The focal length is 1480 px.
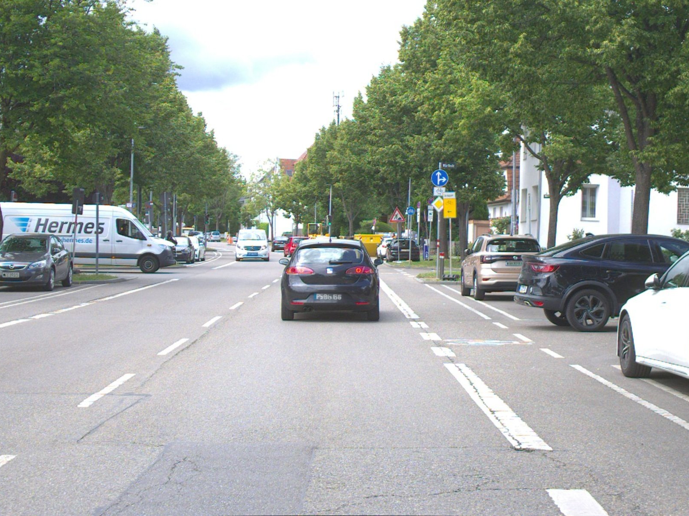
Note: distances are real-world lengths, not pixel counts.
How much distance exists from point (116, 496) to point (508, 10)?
21.8 meters

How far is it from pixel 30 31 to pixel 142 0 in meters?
4.60

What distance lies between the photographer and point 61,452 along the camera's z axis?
33.1 feet

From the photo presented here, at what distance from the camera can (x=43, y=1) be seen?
42.1 meters

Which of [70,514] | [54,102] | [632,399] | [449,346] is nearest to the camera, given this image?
[70,514]

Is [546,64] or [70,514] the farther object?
[546,64]

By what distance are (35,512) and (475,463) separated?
3185 mm

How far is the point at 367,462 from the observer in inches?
388

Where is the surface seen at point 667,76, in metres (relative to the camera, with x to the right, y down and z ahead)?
(6.32, -3.53, 28.92)

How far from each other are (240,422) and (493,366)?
5781mm

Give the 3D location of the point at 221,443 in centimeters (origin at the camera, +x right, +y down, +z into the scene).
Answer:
(-89, 133, 1066)

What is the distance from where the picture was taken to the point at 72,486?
29.0 ft

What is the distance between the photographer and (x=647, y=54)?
3198cm

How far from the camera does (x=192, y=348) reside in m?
19.4

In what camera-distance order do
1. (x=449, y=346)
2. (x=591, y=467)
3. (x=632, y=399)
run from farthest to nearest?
(x=449, y=346) → (x=632, y=399) → (x=591, y=467)

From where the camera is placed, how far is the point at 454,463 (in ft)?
32.1

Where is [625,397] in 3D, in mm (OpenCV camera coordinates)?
(2634, 1302, 13881)

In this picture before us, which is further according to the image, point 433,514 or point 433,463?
point 433,463

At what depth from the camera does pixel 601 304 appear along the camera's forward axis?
77.1ft

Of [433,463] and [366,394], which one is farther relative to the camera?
[366,394]

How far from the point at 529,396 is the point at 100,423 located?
4331 mm

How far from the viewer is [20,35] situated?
42.2 meters

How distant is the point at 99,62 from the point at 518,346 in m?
26.1
